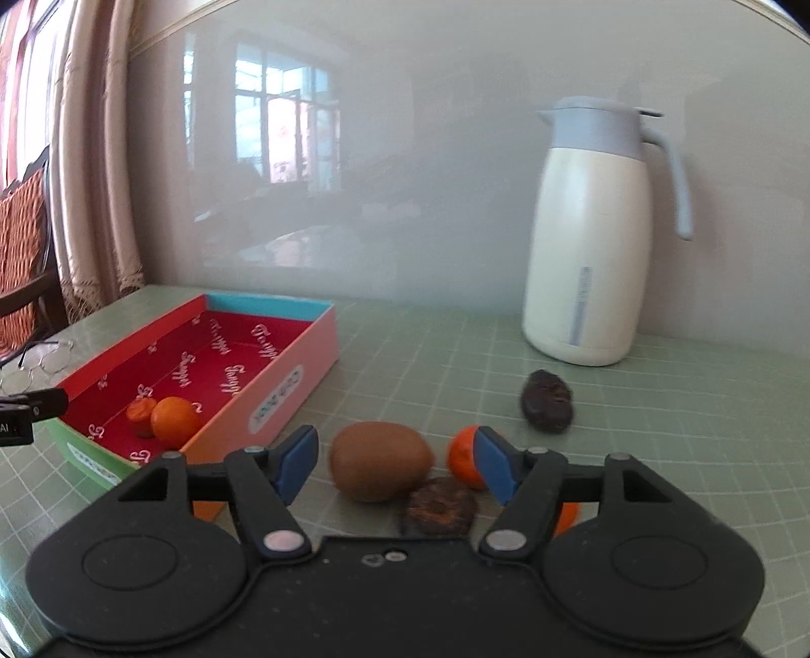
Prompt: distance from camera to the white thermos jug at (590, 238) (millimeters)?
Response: Approx. 305 mm.

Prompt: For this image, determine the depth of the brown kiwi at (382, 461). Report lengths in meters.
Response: Approx. 0.203 m.

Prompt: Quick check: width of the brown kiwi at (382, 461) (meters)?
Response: Approx. 0.062 m.

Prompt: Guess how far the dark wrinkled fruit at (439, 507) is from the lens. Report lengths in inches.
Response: Approx. 7.2 in.

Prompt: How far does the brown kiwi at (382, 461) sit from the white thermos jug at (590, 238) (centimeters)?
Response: Approx. 26.6 cm.

